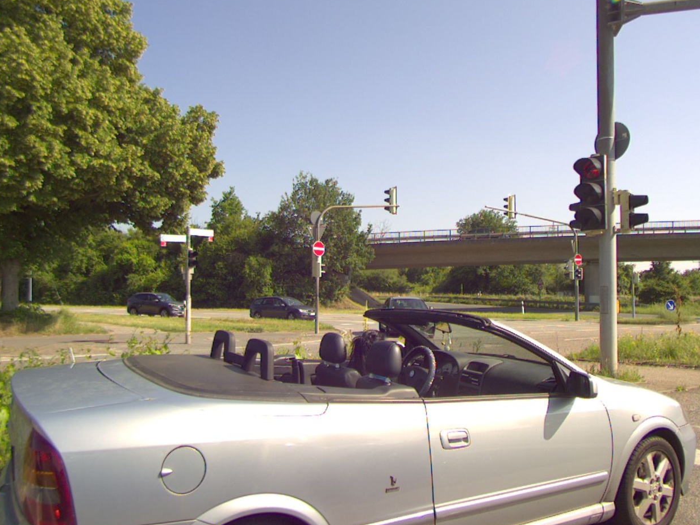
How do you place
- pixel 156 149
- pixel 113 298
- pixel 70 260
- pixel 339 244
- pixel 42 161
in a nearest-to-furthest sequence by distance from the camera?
pixel 42 161 → pixel 156 149 → pixel 339 244 → pixel 113 298 → pixel 70 260

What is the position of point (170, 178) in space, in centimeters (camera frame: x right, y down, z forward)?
(-651, -289, 2006)

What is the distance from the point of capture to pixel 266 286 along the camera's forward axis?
47402mm

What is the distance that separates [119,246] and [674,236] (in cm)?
5276

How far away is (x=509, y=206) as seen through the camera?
98.2ft

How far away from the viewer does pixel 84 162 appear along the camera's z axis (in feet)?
57.6

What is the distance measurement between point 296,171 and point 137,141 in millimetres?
31584

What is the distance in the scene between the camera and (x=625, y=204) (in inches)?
343

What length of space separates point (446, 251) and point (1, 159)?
46.6 m

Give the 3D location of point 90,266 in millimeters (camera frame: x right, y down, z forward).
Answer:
(-26294, 424, 55841)

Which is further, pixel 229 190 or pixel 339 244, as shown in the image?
pixel 229 190

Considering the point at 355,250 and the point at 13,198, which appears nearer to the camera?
the point at 13,198

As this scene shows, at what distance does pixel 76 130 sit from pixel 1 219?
17.7 ft

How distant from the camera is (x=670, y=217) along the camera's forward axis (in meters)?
51.6

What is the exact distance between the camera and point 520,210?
99.7 feet

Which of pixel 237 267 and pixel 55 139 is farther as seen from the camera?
pixel 237 267

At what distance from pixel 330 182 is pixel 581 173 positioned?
44420 mm

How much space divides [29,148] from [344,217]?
3476 cm

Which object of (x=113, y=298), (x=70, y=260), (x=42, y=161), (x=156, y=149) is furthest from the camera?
(x=70, y=260)

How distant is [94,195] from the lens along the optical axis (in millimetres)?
19704

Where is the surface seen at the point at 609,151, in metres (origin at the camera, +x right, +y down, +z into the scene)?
(4.10, -1.69, 9.03)

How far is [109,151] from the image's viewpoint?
18128 mm

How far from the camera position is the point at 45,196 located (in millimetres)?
17311
